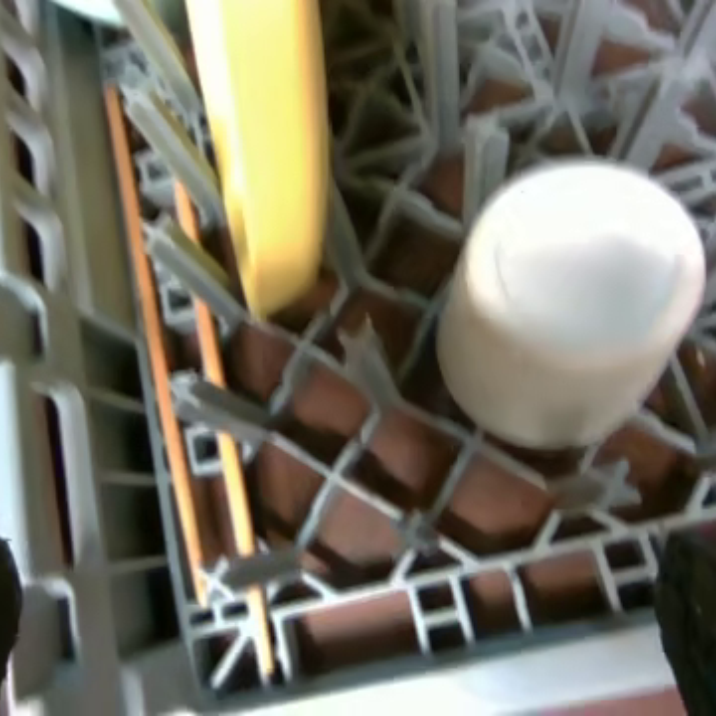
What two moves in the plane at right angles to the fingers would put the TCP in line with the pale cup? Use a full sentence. The offset is 59 millimetres to the right and 18 millimetres up.
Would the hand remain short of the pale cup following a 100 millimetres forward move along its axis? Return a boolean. False
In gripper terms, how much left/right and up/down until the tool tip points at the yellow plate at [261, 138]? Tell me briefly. Jog 13 millimetres to the left and 57 millimetres up.
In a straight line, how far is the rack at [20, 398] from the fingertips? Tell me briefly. Close to 148 millimetres.
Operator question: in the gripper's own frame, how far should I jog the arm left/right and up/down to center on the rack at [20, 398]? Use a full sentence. It's 97 millimetres to the left and 26 millimetres down in the gripper's frame.
